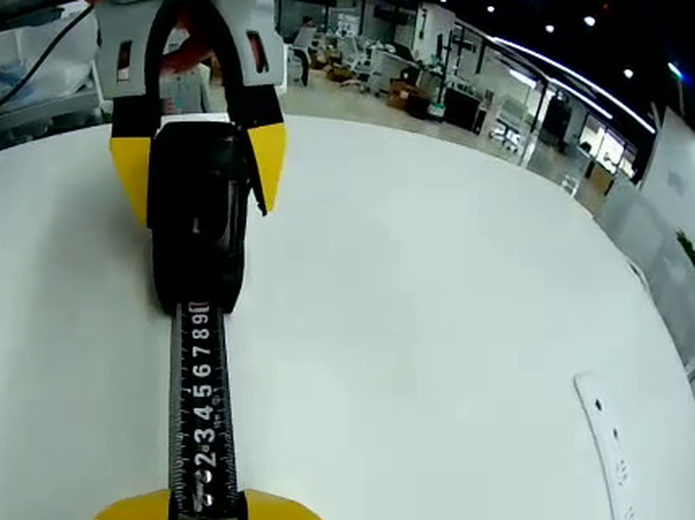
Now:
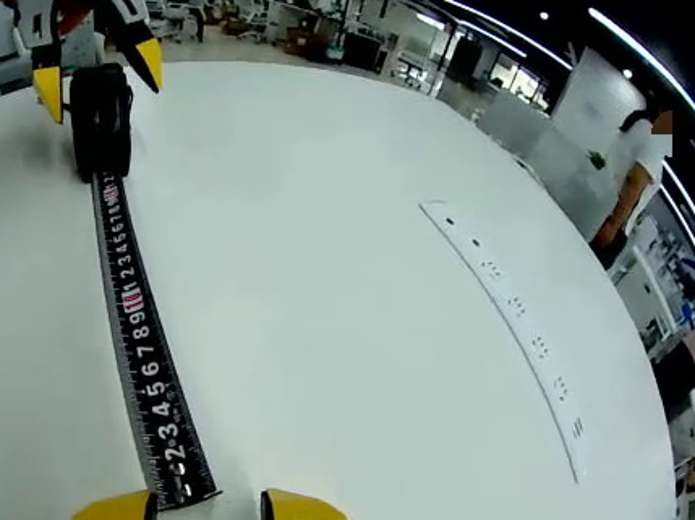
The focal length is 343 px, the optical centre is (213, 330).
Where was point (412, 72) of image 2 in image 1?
[509, 134]
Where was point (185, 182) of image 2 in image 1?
[316, 334]
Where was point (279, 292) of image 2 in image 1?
out of view
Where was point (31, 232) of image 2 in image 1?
[81, 385]
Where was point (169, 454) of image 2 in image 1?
moved
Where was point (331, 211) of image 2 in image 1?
[494, 399]
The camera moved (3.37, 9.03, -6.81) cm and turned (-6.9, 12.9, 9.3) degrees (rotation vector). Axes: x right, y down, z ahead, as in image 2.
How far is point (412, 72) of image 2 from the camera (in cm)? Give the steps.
Match in image 1: (509, 134)
Lens distortion: too large to triangulate
Depth ≈ 333.5 cm
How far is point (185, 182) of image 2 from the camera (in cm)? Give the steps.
Match in image 1: (316, 334)
Lens distortion: too large to triangulate
Depth ≈ 24.9 cm
